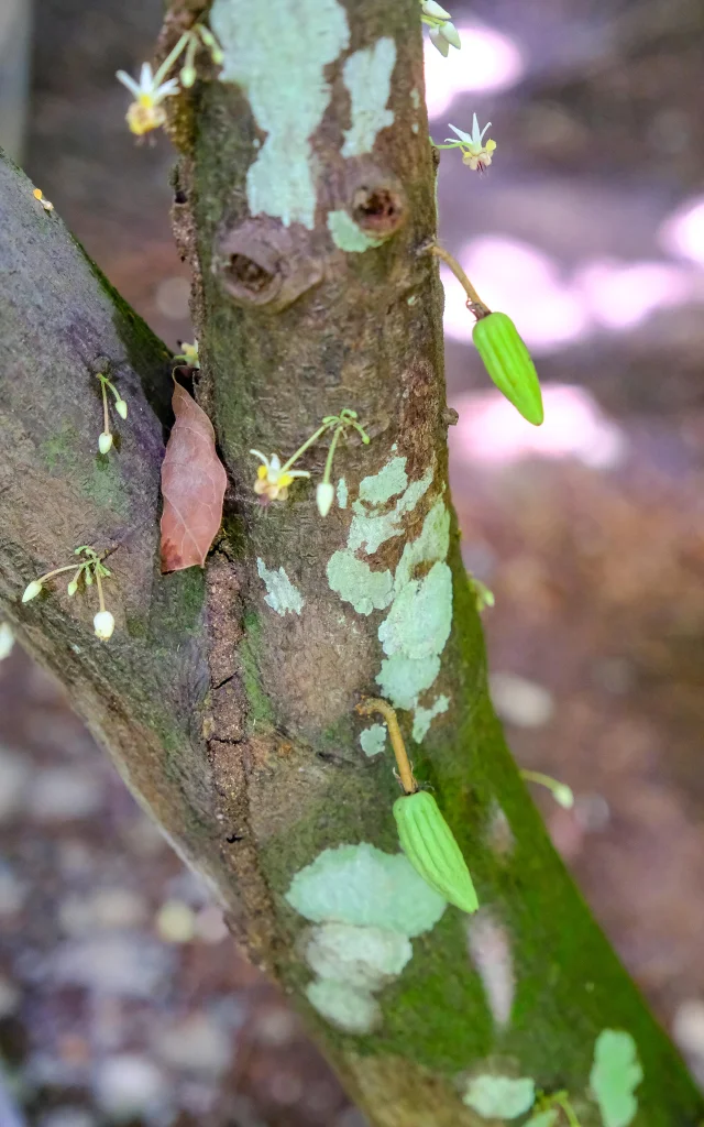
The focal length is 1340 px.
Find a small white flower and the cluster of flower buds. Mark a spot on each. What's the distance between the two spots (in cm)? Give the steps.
Small white flower: at (146, 99), depth ≈ 30.5 cm
Cluster of flower buds: at (287, 474), depth ≈ 34.4 cm
Offset in the image plane ≈ 8.8 cm
Depth offset = 34.4 − 30.5 = 3.9 cm
Distance = √(offset in the image plane² + depth offset²) = √(8.8² + 3.9²) = 9.6 cm
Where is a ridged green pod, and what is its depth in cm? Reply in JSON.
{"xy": [433, 849], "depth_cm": 38.8}
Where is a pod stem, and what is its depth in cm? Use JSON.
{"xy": [394, 736], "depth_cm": 38.7}
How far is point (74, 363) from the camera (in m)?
0.354
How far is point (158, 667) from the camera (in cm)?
38.6
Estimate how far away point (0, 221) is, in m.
0.346
